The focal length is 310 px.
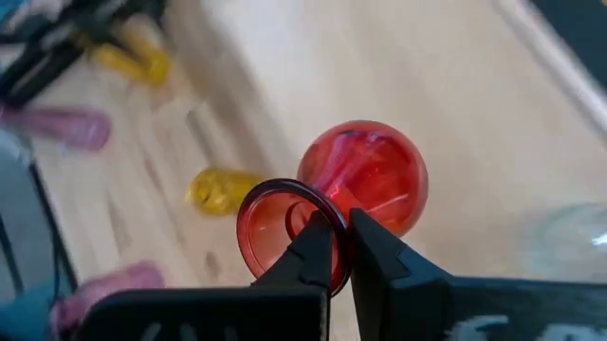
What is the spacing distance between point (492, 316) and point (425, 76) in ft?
1.283

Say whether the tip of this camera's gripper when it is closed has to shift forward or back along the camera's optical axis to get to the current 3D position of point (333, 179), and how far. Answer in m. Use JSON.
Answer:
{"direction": "forward", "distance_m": 0.021}

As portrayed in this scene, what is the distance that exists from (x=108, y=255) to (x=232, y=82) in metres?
0.353

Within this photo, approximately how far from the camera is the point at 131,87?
0.519m

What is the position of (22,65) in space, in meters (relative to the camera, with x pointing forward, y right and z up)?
(0.545, -0.512, 0.190)

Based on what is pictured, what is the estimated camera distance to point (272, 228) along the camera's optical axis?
0.398 ft

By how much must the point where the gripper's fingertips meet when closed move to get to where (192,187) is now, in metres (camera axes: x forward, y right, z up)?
(0.251, -0.148, 0.001)

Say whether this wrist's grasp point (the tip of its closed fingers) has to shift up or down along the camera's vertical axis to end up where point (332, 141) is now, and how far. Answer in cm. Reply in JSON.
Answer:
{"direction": "up", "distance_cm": 3.3}

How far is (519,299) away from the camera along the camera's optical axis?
0.116 feet

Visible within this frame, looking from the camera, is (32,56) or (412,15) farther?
(32,56)

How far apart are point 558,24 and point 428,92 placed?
15.5 centimetres

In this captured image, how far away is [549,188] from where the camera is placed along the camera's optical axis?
335 millimetres

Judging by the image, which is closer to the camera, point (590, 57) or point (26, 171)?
point (590, 57)

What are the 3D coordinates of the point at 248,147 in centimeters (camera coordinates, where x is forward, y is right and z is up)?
(44.7, -8.8, 3.6)

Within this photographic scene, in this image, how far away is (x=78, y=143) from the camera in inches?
19.47

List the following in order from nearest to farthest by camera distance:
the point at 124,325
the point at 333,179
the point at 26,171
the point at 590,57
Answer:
the point at 124,325 → the point at 333,179 → the point at 590,57 → the point at 26,171

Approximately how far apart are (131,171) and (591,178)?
621mm

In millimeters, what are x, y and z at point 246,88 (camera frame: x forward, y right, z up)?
(455, -94, 123)

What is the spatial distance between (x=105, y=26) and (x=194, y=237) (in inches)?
12.23

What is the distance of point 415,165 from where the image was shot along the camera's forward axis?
15.3 cm

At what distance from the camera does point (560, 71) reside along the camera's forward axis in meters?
0.339

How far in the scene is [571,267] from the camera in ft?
1.067

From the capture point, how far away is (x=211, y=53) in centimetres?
47.7

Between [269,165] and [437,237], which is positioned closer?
[437,237]

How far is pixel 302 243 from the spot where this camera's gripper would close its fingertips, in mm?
33

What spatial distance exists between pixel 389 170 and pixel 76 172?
1.979 feet

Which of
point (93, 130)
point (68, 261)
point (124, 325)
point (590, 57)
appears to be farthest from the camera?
point (68, 261)
